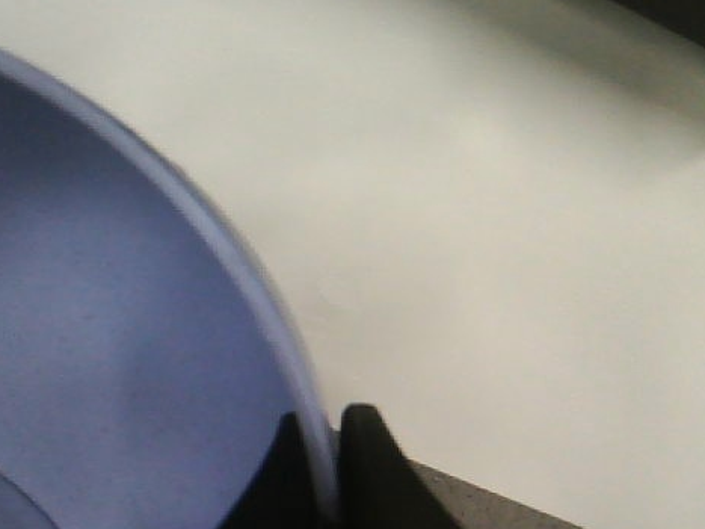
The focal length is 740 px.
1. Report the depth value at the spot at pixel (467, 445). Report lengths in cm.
44.6 cm
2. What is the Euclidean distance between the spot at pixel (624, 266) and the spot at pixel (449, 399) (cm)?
13.5 cm
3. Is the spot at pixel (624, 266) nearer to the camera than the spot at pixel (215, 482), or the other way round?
the spot at pixel (215, 482)
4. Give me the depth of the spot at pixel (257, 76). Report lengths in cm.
28.4 cm
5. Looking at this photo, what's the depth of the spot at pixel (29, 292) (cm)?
15.0 cm
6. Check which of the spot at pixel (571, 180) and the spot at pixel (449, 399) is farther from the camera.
the spot at pixel (449, 399)
